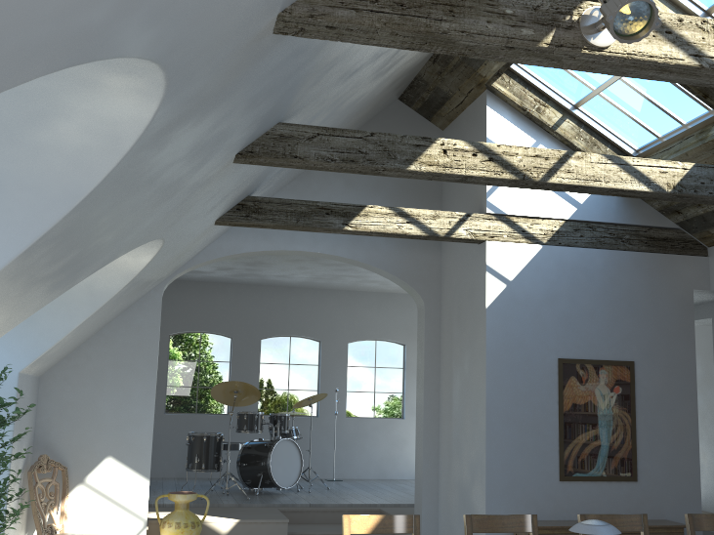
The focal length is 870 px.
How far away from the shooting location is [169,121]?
3.53m

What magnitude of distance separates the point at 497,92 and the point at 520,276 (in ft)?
5.50

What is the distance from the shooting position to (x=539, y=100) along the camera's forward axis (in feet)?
25.6

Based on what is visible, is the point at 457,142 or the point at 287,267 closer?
the point at 457,142

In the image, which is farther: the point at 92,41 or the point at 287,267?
the point at 287,267

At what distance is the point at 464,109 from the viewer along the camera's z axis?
8.39m

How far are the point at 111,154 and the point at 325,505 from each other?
285 inches

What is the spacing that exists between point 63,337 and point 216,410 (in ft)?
22.0

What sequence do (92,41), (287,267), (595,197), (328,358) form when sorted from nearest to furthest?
(92,41)
(595,197)
(287,267)
(328,358)

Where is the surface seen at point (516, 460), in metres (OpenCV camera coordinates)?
(1.35, 1.64, 7.36)

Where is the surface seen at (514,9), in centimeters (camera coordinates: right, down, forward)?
(64, -106, 352)

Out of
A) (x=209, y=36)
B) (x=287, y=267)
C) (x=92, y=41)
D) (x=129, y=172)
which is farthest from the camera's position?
(x=287, y=267)

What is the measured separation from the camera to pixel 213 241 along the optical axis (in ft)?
27.2

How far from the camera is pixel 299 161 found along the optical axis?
209 inches

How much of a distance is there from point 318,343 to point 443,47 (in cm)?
1046

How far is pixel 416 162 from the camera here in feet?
17.9

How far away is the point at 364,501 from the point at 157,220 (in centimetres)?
609

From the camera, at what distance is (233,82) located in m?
3.72

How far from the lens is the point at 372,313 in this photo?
13916 millimetres

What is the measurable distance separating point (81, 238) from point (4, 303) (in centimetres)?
50

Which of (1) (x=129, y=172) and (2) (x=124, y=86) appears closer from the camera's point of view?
(2) (x=124, y=86)

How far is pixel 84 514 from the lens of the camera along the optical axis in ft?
25.4

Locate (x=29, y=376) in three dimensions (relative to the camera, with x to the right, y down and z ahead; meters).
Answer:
(-2.71, 0.90, 7.23)
